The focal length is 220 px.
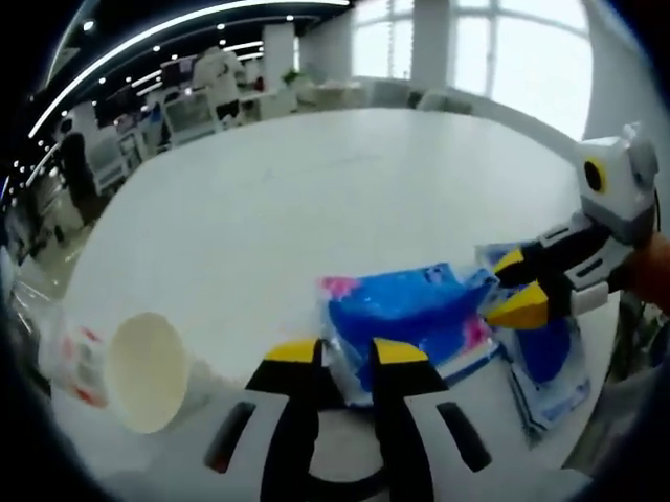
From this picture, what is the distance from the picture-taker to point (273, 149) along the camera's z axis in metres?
0.490

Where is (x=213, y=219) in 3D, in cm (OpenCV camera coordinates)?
(-19.0, -3.8, 28.2)

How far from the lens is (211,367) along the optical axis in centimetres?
13.8

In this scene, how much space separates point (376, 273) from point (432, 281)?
55mm

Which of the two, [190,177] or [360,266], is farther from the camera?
[190,177]

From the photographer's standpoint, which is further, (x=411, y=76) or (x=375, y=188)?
(x=411, y=76)

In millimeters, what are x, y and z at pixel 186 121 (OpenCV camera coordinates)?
(-1240, -978, 1228)

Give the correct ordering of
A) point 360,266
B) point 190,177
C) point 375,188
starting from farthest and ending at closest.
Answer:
1. point 190,177
2. point 375,188
3. point 360,266

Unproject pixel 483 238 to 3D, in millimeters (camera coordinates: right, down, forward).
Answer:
(182, -8, 249)

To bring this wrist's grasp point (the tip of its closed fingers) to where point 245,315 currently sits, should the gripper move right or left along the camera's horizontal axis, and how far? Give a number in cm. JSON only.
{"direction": "left", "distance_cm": 8.4}

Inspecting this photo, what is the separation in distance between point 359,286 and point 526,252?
5.85 inches

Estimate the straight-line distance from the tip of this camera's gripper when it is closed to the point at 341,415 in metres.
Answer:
0.066

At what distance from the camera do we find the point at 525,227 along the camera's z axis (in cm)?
27.1

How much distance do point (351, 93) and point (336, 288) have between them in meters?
3.100

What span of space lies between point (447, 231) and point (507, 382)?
191 mm

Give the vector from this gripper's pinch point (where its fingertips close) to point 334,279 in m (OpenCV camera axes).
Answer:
(-0.005, -0.023, 0.053)

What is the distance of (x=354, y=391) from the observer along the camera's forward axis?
0.104 m

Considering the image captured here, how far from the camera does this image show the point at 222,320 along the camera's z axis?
6.73 inches

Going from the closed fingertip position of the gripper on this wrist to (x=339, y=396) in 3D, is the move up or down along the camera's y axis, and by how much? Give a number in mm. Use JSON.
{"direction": "down", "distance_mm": 52}

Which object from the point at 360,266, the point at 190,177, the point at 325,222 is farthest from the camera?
the point at 190,177

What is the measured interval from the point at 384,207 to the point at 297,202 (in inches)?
4.76

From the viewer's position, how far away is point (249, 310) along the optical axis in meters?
0.181

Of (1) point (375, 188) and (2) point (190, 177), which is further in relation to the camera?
(2) point (190, 177)

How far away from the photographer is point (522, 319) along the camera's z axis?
0.334 ft

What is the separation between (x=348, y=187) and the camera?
0.335 meters

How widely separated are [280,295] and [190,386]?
5.06 inches

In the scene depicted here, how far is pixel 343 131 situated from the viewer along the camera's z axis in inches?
23.20
